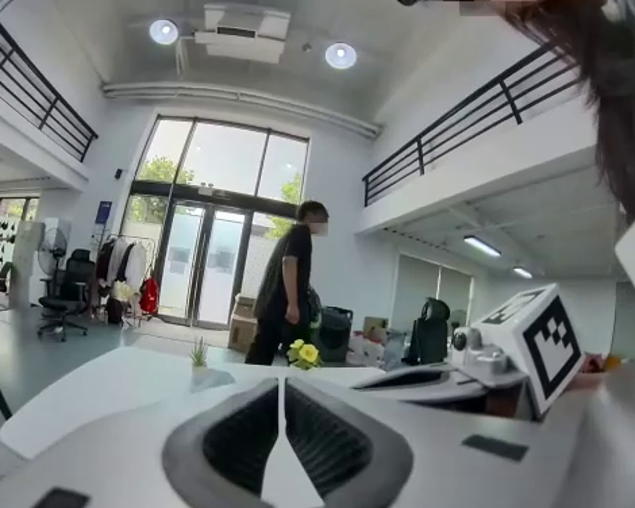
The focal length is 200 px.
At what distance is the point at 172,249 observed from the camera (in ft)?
10.427

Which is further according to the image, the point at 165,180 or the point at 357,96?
the point at 357,96

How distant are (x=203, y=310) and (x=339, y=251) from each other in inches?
111.01

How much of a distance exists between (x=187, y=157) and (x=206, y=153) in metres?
0.389

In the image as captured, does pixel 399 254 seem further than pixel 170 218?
Yes

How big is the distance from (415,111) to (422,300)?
3.922 metres

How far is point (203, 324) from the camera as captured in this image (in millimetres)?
3196

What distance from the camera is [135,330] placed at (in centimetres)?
218.8

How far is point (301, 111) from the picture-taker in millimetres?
3740

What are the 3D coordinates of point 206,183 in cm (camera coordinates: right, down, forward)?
(-207.4, -142.3, 346.2)

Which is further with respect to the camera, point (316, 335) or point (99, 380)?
point (316, 335)

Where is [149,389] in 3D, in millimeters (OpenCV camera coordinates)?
(-429, 351, 343)

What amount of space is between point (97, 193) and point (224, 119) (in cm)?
293.5

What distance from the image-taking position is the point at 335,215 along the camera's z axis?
157.99 inches

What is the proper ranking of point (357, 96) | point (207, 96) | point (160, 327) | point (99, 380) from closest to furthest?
point (99, 380), point (160, 327), point (207, 96), point (357, 96)

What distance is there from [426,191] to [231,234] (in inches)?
127.20

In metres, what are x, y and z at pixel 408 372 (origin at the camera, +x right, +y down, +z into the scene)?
(0.088, 0.105, 0.165)

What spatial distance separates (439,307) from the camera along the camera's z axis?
131.6 centimetres

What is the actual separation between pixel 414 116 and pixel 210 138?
12.581 ft

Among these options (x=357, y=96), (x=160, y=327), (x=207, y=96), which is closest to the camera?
(x=160, y=327)

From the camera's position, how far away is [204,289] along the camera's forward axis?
3.306 meters

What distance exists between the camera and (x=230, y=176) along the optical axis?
363.3cm

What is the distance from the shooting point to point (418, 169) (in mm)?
2961
